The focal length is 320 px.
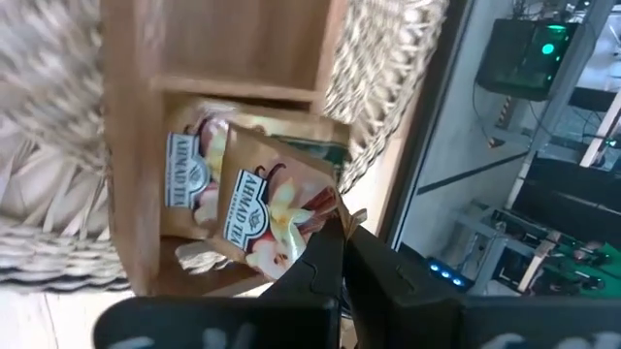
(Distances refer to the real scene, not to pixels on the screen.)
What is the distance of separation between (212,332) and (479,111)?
2901 mm

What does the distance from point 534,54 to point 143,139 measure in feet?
8.581

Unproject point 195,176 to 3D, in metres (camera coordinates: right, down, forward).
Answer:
(-0.045, 0.000, 0.124)

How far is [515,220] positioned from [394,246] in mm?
3430

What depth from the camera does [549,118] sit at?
2215mm

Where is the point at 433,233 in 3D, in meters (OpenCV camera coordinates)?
(1.139, 0.526, 2.927)

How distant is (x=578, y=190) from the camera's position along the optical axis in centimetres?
338.3

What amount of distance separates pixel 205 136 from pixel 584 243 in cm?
388.4

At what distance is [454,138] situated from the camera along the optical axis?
2.412 m

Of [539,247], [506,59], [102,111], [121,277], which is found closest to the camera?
[102,111]

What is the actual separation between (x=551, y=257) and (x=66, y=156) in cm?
354.0

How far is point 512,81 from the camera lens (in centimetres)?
216.4

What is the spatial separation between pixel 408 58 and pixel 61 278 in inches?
10.65

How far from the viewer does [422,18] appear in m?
0.253

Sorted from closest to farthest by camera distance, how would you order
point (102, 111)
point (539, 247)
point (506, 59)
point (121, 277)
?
point (102, 111)
point (121, 277)
point (506, 59)
point (539, 247)

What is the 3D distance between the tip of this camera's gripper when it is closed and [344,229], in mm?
13

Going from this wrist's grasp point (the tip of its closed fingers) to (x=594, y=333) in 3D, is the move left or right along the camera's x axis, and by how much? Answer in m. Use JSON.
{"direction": "right", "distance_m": 0.022}

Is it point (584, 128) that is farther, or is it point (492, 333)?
point (584, 128)

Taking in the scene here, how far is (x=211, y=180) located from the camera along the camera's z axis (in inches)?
4.93

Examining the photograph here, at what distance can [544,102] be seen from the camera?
2.199 meters

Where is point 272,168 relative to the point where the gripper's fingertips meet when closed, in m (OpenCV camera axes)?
(-0.024, -0.021, 0.002)

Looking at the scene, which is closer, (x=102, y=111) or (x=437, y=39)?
(x=102, y=111)

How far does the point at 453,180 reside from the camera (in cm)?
275.3

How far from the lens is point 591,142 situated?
2069 mm

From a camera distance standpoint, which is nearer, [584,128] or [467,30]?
[467,30]

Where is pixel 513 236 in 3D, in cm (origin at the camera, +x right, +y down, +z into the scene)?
(185.4, 54.3, 285.7)

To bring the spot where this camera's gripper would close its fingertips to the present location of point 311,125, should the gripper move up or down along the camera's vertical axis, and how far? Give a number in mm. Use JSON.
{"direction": "up", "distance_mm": 38}
